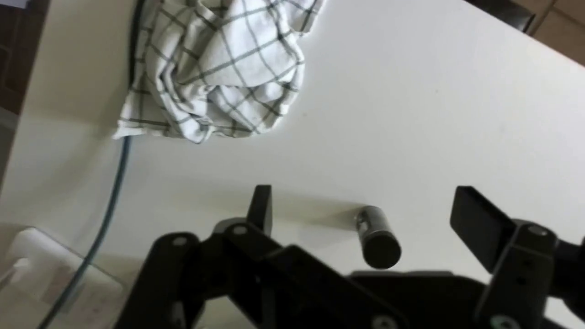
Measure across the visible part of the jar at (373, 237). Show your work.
Real span: about 3.9 cm
Opposite edges: (359, 241), (392, 233)
Span in pixels = sqrt((392 - 359)^2 + (241 - 233)^2) = 34 px
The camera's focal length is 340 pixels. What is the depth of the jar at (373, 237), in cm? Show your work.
Depth = focal length * real span / span in pixels = 340 * 3.9 / 34 = 39.0 cm
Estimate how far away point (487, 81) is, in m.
0.413
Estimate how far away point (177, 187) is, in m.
0.477
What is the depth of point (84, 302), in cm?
51.5
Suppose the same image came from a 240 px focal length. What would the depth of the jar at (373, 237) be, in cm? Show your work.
Depth = focal length * real span / span in pixels = 240 * 3.9 / 34 = 27.5 cm
